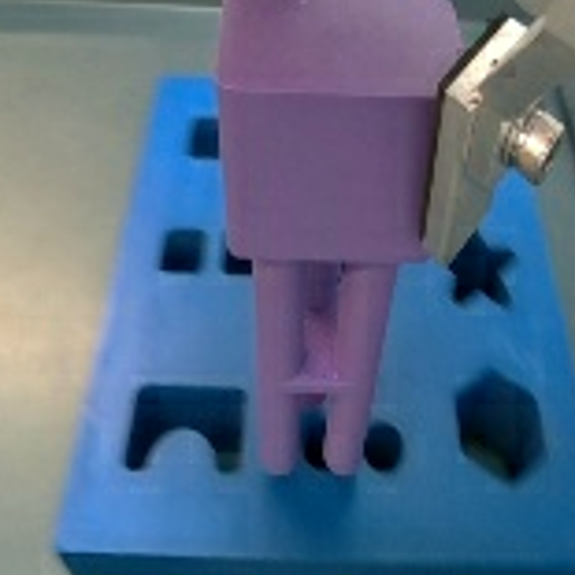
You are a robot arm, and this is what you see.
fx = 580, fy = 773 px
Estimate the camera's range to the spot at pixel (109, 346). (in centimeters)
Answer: It's 28 cm away.
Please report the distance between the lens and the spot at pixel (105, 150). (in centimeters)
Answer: That's 42 cm.
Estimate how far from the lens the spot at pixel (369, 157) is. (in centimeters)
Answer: That's 12 cm.
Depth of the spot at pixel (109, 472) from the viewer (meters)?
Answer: Roughly 0.25 m.
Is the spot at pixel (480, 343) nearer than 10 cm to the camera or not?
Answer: no
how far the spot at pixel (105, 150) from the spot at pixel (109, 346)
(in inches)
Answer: Close to 7 in.
